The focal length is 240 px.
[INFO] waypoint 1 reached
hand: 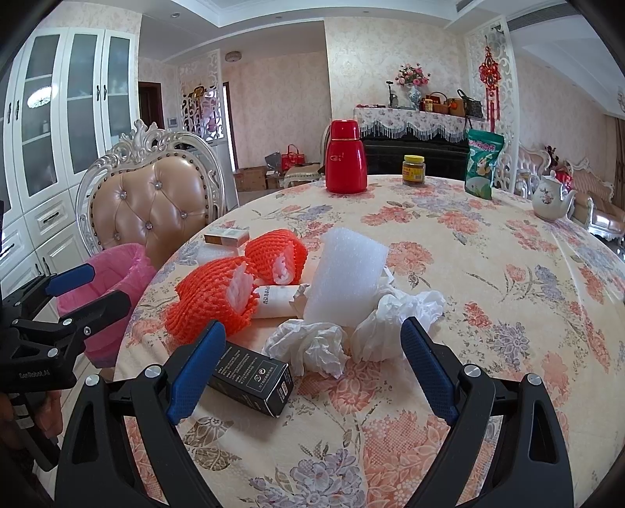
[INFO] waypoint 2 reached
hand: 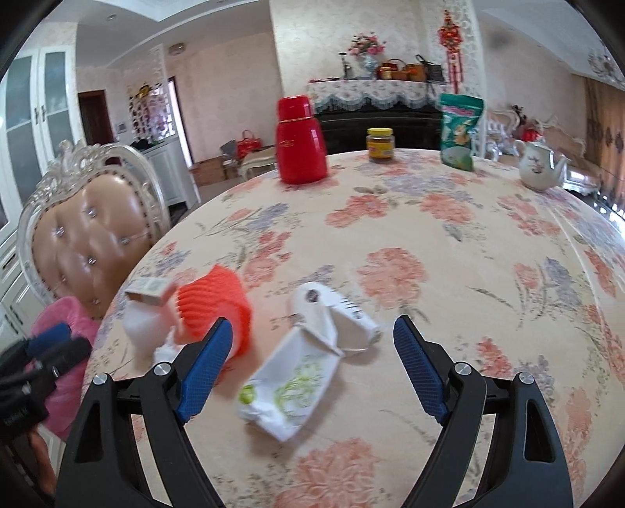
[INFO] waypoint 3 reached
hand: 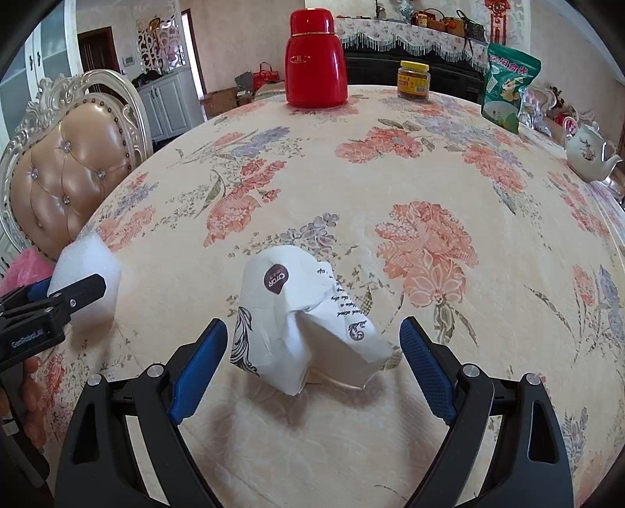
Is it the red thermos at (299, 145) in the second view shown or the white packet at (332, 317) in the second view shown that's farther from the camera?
Looks like the red thermos.
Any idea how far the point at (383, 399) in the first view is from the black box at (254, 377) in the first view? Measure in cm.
Just about 11.3 cm.
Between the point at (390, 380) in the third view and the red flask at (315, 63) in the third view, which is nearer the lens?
The point at (390, 380) in the third view is in front.
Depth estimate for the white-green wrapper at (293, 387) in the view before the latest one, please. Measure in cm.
Maybe 15.5 cm.
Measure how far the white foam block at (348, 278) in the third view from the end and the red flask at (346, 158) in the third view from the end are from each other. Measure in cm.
~57.9 cm
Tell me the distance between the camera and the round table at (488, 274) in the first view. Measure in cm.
Approximately 32.2 cm.
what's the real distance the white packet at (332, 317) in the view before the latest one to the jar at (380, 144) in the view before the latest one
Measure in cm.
Roughly 64.8 cm.
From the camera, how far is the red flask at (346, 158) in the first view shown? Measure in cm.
Roughly 68.6 cm.
